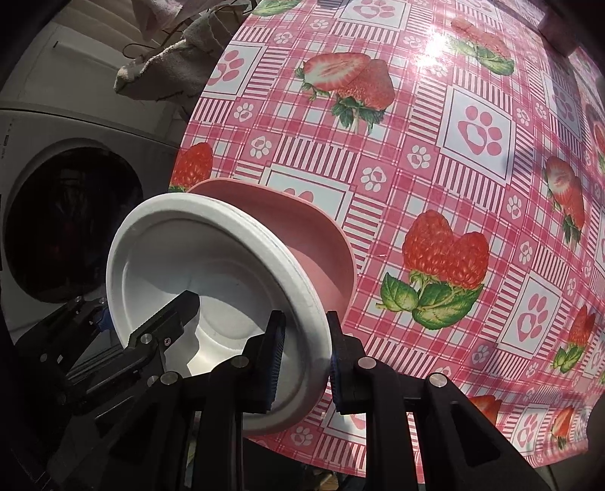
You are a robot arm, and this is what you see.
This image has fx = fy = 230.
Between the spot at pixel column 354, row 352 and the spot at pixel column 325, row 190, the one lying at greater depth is the spot at pixel column 325, row 190.
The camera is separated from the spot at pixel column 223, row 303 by 13.6 cm.
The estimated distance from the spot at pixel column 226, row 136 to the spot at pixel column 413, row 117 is 15.5 cm.
